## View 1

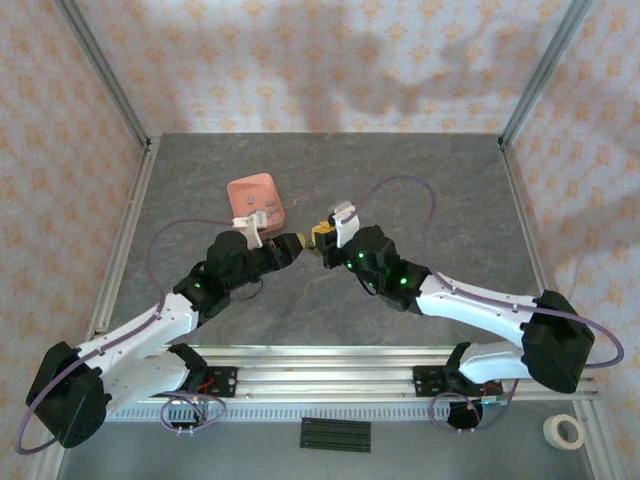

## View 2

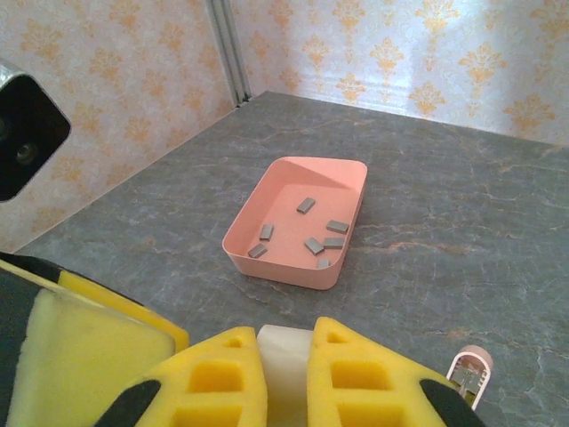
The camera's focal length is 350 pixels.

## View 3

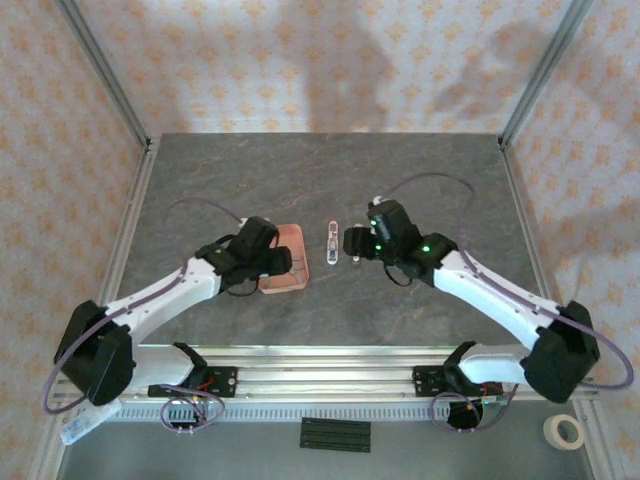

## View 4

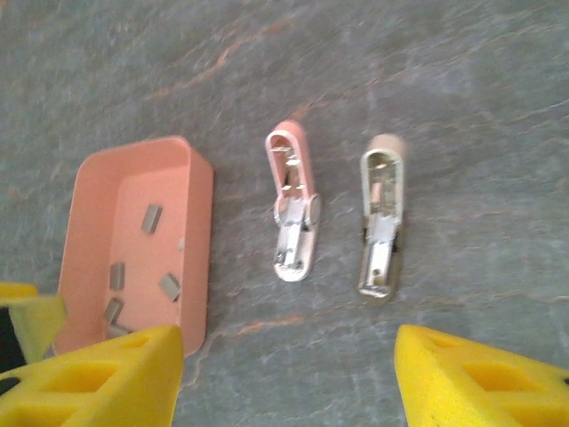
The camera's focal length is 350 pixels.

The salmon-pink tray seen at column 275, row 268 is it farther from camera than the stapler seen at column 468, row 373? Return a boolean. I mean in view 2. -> True
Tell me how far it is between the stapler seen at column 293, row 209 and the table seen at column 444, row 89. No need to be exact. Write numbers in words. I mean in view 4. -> Fourteen centimetres
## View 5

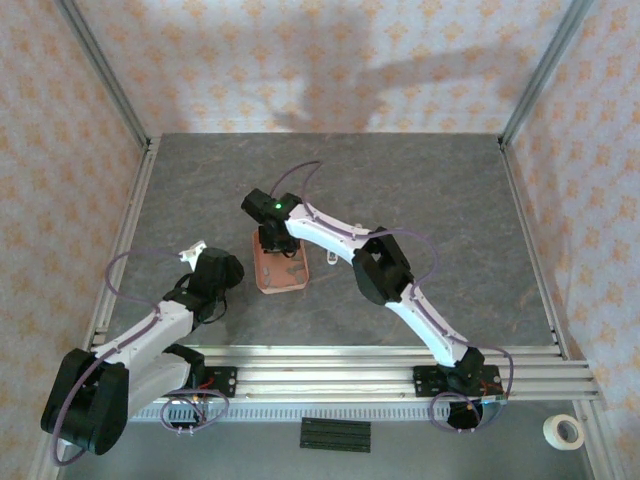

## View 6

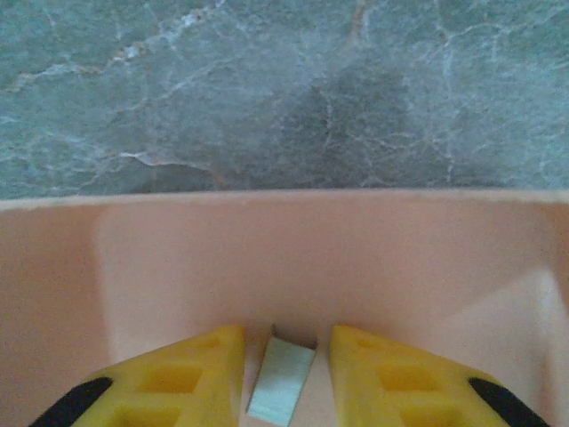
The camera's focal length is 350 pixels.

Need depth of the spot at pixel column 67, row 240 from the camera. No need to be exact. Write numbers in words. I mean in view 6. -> Ten centimetres
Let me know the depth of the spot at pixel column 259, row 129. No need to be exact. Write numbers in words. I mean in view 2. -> Sixty-five centimetres
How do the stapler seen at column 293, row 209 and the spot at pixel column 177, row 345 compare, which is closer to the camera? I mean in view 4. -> The spot at pixel column 177, row 345
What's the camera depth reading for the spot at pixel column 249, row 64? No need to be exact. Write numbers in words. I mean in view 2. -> Seventy-seven centimetres
